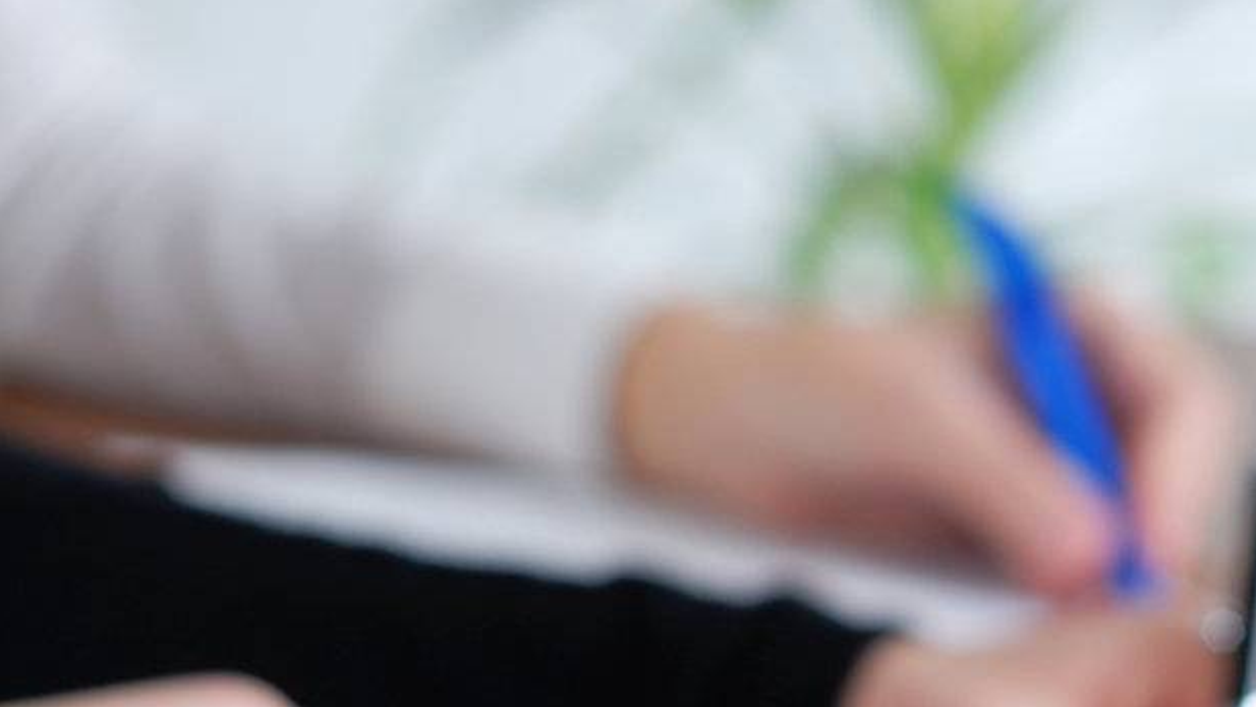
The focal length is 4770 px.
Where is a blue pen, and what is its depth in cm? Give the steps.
Pixel: (1057, 382)
Opposite edges: (969, 196), (1155, 595)
Apparent size = √((1155 − 969)² + (595 − 196)²) = 440 px
True size ≈ 10.2 cm
Depth = focal length × true size ÷ apparent size = 4770 × 10.2 ÷ 440 = 110.6 cm
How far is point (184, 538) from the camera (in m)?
0.903
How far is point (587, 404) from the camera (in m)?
1.142
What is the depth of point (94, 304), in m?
1.235
